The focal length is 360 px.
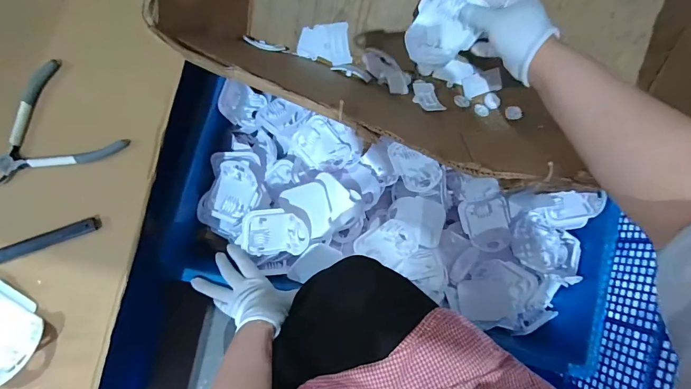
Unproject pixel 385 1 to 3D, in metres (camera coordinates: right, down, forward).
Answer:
(0.064, -0.305, 0.562)

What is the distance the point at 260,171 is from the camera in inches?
26.65

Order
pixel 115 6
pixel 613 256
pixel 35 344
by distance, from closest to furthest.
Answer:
pixel 35 344 < pixel 115 6 < pixel 613 256

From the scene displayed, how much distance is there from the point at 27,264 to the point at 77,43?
0.263 m

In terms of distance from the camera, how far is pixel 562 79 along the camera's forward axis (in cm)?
36.1

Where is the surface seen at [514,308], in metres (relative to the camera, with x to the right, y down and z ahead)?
(0.321, 0.216, 0.673)

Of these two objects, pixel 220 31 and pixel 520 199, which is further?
pixel 520 199

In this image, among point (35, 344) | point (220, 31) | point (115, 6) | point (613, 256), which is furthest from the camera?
point (613, 256)

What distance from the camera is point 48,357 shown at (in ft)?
1.307

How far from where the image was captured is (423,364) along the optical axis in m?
0.378

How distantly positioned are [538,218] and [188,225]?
0.682 m

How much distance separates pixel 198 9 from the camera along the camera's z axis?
1.423 ft

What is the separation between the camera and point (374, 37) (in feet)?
1.922

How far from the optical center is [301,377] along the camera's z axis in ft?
1.589

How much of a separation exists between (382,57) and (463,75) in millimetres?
137

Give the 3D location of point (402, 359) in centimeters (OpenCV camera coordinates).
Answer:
(6.1, 17.5, 37.8)

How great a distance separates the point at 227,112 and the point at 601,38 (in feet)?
2.053

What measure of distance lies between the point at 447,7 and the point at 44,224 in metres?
0.590

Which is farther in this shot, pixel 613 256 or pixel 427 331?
pixel 613 256

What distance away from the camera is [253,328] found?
476mm

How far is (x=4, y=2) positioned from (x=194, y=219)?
1.323 ft

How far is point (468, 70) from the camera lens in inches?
22.94

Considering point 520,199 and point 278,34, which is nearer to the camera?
point 278,34
